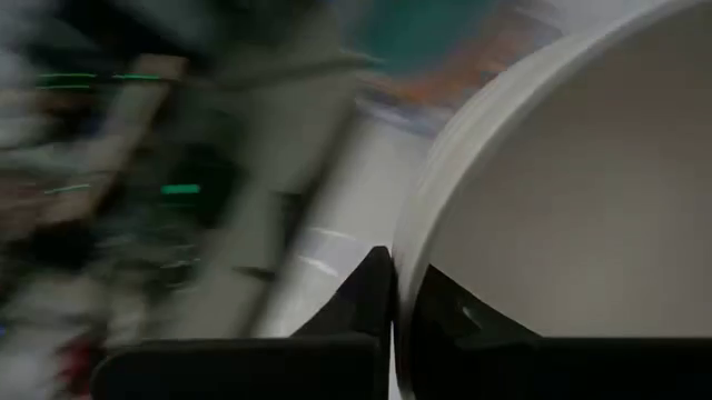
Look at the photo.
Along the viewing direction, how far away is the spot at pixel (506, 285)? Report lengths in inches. About 5.1 in.
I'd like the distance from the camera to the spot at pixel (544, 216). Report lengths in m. It's 0.127 m away.
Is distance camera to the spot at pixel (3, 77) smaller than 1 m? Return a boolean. false
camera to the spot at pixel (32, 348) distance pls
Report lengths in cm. The depth is 228.1 cm.
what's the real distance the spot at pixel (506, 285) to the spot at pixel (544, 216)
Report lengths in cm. Around 2.8 cm.
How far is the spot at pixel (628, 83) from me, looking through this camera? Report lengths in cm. 10.8 cm from the camera.
